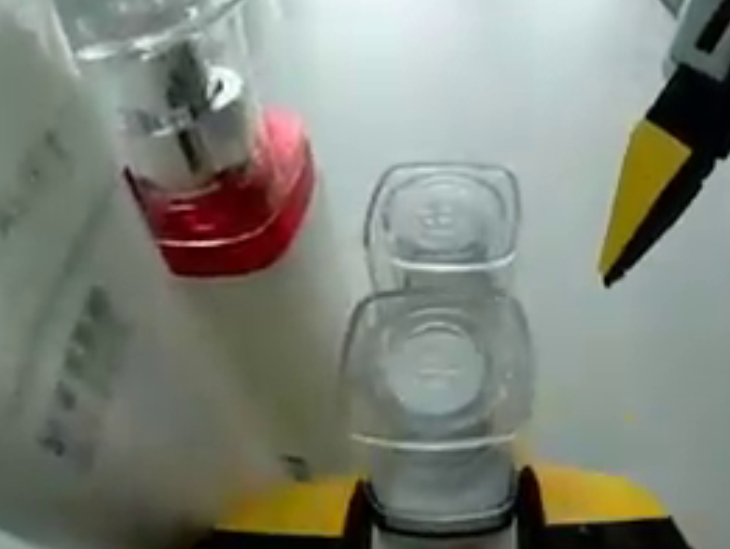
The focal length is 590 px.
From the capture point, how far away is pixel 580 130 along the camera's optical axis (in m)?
0.316

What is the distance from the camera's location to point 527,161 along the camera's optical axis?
302 millimetres

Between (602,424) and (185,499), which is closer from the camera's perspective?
(185,499)

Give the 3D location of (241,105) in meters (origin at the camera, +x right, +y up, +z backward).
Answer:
(-0.022, 0.029, -0.100)

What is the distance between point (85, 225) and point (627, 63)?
15.53 inches

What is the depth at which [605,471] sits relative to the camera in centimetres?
18.4

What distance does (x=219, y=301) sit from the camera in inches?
4.15

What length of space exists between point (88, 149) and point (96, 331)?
2.3 centimetres

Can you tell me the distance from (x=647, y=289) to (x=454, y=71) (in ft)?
0.706

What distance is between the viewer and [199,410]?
0.296 ft

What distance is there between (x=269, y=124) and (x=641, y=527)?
9.7 cm

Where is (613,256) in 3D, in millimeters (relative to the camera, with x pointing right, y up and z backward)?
(73, 4, -163)

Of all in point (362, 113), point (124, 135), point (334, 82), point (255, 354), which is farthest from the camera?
point (334, 82)

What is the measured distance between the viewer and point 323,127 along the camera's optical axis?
1.147ft

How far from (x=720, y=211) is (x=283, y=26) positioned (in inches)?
14.77

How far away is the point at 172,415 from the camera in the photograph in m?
0.081

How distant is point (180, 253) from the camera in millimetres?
101

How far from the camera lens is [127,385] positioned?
7.1 centimetres

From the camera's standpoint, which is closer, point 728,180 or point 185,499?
point 185,499

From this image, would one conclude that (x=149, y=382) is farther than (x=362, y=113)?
No

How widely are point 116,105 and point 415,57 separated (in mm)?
352

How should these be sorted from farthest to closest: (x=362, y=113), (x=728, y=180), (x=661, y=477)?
1. (x=362, y=113)
2. (x=728, y=180)
3. (x=661, y=477)

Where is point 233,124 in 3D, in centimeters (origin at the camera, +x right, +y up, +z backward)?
(-2.3, 2.6, -9.9)
